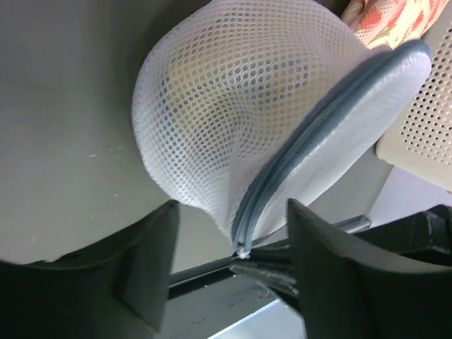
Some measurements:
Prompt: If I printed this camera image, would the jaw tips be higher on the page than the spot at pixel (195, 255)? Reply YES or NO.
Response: YES

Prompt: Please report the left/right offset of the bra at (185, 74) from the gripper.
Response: Left by 0.9 inches

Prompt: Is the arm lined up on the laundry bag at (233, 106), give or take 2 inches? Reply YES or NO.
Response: YES

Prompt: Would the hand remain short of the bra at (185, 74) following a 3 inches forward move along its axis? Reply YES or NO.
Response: NO

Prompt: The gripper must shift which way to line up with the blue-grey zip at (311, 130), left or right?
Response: Right

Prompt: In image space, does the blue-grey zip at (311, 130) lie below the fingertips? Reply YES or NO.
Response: NO

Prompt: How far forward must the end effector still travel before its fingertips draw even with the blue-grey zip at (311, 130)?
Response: 0.6 inches

